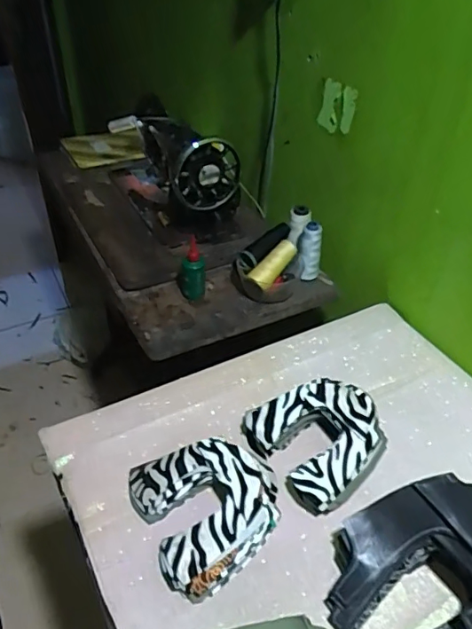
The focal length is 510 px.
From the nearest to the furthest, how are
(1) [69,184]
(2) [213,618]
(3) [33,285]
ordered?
(2) [213,618]
(1) [69,184]
(3) [33,285]

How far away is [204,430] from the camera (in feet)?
2.346

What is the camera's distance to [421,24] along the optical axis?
0.724 metres

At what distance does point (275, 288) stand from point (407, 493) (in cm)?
45.4

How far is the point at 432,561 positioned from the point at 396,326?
39.7 cm

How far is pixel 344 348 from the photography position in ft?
2.743

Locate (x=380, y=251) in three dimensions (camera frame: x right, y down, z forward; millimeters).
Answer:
(247, -108, 881)

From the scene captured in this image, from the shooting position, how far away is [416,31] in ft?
2.427

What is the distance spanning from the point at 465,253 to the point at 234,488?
18.22 inches

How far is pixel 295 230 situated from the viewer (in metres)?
0.971

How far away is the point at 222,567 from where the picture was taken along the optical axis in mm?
554

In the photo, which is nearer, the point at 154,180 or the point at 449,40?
the point at 449,40

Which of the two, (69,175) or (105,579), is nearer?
(105,579)

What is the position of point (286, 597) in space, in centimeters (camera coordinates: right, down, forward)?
(5.4, 30.5, 54.9)

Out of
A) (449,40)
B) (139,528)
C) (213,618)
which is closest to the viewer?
(213,618)

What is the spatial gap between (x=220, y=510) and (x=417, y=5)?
72.1 centimetres

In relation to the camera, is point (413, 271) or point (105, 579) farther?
point (413, 271)

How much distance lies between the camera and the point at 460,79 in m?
0.673

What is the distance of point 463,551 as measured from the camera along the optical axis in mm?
524

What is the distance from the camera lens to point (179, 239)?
1051mm

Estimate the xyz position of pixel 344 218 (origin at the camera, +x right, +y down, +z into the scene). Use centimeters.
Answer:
(21.9, -19.3, 103.7)

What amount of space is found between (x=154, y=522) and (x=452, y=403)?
1.480 ft

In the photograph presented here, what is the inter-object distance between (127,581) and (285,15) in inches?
36.14
